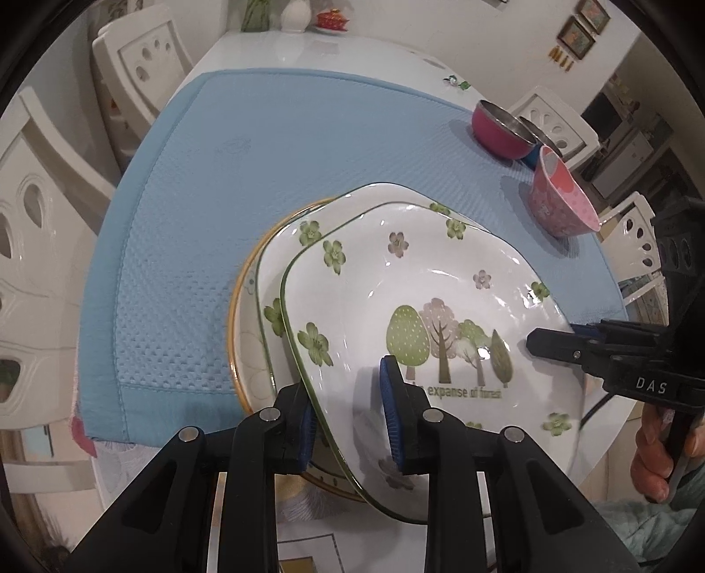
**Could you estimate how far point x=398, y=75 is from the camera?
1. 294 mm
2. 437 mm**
2.

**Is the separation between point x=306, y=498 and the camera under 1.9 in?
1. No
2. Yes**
1.

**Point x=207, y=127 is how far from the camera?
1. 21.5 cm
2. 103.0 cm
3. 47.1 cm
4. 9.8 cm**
1.

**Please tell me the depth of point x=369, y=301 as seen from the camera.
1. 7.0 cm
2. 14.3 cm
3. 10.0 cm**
2.

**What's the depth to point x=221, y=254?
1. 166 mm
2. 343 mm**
1.

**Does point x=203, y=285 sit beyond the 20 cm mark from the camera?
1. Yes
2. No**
2.

